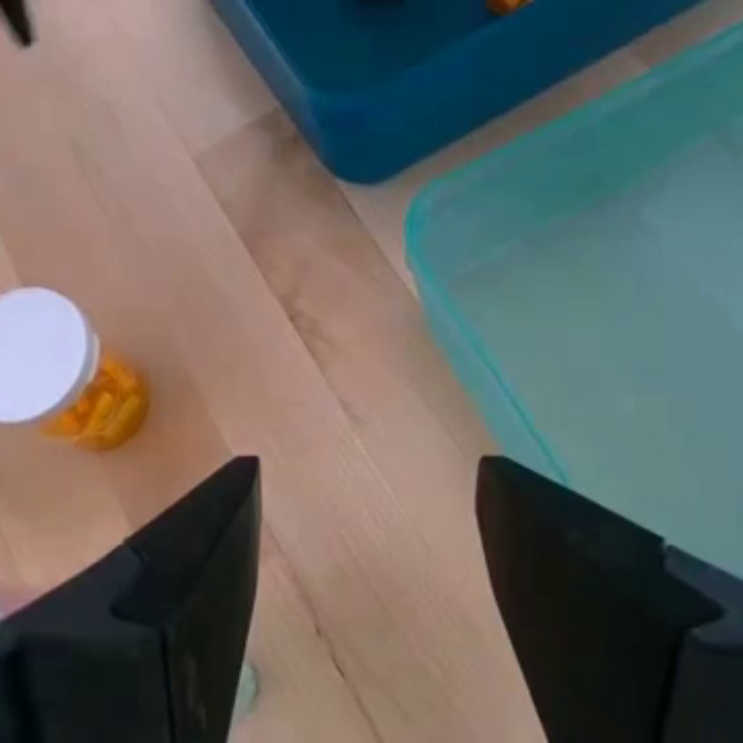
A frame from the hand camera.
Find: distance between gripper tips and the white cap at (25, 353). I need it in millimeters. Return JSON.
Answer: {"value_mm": 133}
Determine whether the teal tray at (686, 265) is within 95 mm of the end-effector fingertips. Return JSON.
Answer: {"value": false}
